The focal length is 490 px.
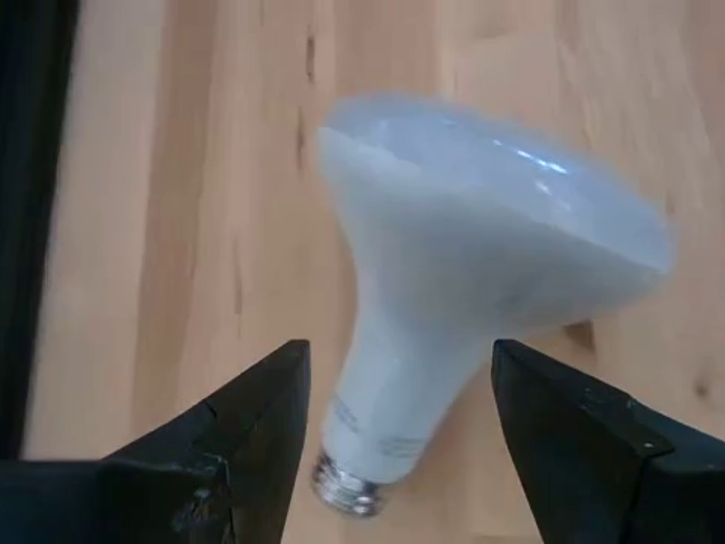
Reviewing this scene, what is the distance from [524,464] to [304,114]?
0.166 m

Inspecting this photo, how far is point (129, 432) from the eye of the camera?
0.196 meters

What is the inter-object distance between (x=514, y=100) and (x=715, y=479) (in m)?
0.163

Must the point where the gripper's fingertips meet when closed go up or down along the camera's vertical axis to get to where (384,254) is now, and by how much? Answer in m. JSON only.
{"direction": "up", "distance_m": 0.025}

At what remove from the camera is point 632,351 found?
156 mm

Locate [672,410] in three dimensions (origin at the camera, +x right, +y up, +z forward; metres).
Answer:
(0.096, -0.043, 0.149)

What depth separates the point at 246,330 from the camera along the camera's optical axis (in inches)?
7.58

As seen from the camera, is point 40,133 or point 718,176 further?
point 40,133

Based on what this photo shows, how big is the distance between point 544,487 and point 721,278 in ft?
0.376

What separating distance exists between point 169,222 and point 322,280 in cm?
7.7

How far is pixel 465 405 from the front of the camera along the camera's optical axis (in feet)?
0.542

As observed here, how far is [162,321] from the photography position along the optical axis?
0.203m

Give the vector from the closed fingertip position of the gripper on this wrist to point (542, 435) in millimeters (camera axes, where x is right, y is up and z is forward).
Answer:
(20, -8, -26)

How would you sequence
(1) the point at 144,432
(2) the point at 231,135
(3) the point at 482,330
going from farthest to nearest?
(2) the point at 231,135 → (1) the point at 144,432 → (3) the point at 482,330

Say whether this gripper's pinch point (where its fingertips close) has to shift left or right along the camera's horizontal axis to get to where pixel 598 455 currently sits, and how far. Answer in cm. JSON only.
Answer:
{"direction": "right", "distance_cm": 2.2}

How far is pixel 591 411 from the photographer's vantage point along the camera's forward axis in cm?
7.0

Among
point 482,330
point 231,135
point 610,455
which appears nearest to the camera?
point 610,455

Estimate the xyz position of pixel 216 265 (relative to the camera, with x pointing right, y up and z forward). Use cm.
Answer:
(-6.0, 0.3, 20.3)

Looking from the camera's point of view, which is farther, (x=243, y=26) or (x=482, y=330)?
(x=243, y=26)

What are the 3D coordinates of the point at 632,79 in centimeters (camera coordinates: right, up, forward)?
(9.8, 7.0, 17.6)

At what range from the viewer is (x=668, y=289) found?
0.157m

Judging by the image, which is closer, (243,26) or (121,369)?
(121,369)

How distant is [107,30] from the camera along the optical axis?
251mm

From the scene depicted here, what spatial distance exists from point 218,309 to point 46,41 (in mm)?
172

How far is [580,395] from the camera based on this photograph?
2.98 inches

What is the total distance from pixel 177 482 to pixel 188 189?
0.190m

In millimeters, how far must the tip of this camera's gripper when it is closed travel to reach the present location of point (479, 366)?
65
